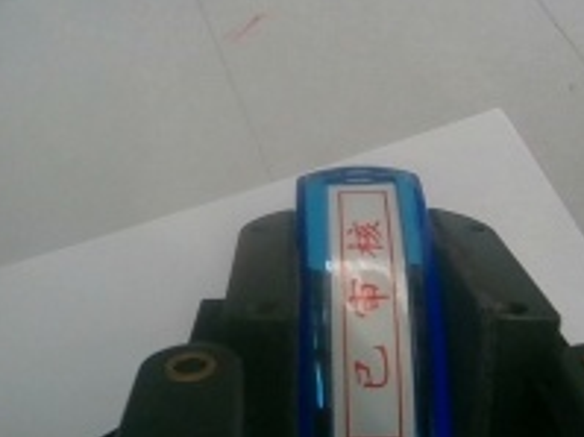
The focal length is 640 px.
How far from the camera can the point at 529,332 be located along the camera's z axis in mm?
72

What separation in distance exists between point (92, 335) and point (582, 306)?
10.9 centimetres

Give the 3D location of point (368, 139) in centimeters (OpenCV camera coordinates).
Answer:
(2.0, -2.0, 16.4)

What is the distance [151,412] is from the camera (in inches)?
2.46

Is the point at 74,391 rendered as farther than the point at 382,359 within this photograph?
Yes

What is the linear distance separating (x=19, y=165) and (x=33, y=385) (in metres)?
0.060

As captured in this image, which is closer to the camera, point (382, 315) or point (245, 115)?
point (382, 315)

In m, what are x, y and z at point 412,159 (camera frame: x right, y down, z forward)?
(0.030, -0.015, 0.160)

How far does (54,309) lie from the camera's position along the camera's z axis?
14.7 centimetres

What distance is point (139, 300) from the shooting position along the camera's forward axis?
0.480 feet

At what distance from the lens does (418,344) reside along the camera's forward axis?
0.082 m

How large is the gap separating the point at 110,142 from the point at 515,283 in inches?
4.75

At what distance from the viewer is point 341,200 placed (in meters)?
0.092

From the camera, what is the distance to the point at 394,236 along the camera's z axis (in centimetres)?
8.9

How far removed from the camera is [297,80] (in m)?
0.175

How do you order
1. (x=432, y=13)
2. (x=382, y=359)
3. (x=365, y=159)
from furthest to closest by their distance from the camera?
(x=432, y=13) > (x=365, y=159) > (x=382, y=359)

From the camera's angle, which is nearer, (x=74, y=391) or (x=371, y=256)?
(x=371, y=256)

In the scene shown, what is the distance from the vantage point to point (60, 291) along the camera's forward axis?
0.488ft

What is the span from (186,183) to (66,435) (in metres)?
0.065

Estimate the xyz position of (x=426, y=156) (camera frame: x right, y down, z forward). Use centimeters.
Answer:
(3.4, -1.5, 16.0)

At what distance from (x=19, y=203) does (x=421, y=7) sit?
12.3 cm

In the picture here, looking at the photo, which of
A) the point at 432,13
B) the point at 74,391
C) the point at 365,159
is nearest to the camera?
the point at 74,391
